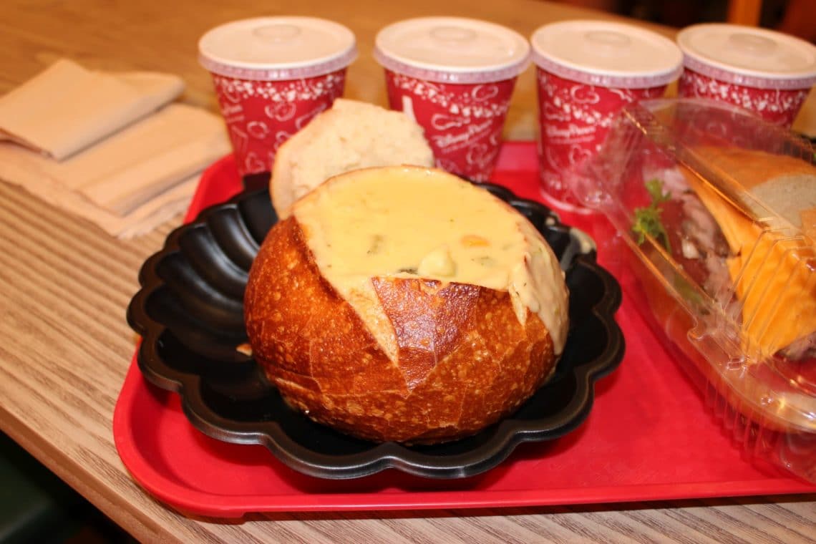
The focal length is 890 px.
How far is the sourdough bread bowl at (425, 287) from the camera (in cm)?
40.1
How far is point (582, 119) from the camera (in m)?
0.558
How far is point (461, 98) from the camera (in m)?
0.557
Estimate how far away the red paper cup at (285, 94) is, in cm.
56.0
